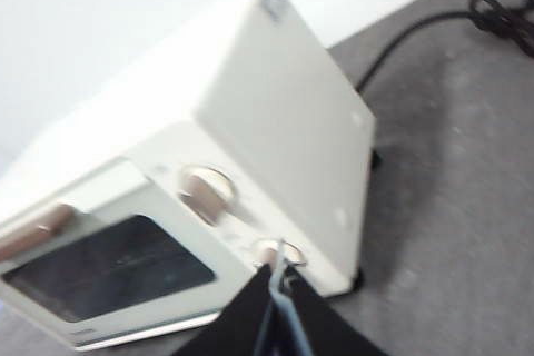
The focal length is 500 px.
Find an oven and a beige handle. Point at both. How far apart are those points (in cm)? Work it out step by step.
Oven: pixel (249, 126), depth ~ 32.6 cm
Beige handle: pixel (18, 238), depth ~ 36.9 cm
Difference in the image plane ~ 18.9 cm
Depth difference = 36.9 - 32.6 = 4.3 cm
Straight-line distance = sqrt(difference in the image plane**2 + depth difference**2) = sqrt(18.9**2 + 4.3**2) = 19.4 cm
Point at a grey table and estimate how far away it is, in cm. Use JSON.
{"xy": [493, 248], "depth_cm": 34.8}
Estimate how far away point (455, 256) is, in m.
0.364
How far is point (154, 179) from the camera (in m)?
0.321
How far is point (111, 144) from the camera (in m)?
0.336
